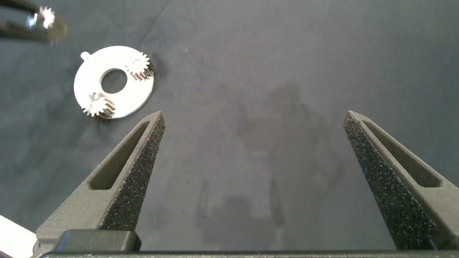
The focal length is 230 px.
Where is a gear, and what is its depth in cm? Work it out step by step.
Location: (99, 107)
Opposite edges: (95, 115), (106, 96)
Apparent size = sqrt((106 - 95)**2 + (115 - 96)**2) = 22 px
Real size ~ 3.7 cm
Distance from the camera = focal length * real size / apparent size = 230 * 3.7 / 22 = 38.7 cm
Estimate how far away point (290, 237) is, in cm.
34.8
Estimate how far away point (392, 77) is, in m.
0.416
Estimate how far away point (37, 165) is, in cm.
38.0
